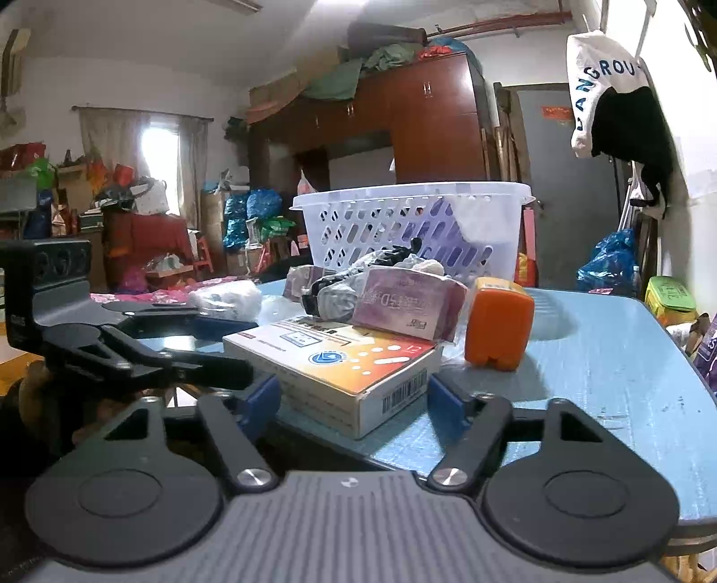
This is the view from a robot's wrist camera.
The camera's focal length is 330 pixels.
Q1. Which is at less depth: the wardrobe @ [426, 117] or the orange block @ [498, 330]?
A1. The orange block

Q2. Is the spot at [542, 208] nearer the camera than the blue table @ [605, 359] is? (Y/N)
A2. N

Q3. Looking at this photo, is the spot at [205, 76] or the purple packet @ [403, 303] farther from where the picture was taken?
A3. The spot at [205, 76]

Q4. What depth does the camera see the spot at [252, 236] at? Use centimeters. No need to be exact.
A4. Around 323 centimeters

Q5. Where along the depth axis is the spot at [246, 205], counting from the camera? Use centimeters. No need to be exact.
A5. Around 330 centimeters

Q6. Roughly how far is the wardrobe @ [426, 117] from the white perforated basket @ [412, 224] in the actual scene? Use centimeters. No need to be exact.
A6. Around 252 centimeters

